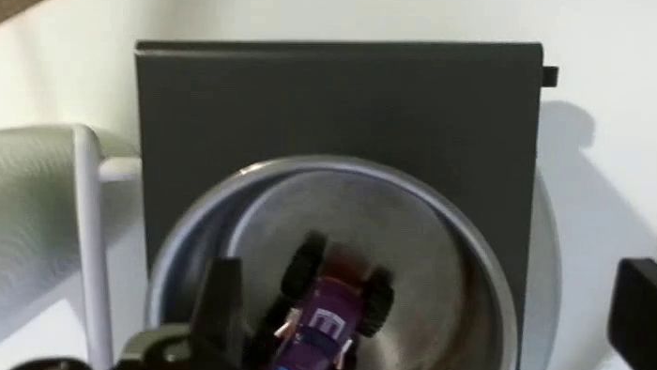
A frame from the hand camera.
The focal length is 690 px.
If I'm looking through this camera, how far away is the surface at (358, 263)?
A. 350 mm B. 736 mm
A
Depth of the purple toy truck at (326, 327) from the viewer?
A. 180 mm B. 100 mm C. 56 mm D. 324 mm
D
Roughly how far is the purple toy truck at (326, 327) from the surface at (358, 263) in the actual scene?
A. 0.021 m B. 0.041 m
B
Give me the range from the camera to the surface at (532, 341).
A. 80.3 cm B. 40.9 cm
B
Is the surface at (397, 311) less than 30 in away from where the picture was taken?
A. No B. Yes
B
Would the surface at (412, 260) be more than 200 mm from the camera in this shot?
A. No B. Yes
B
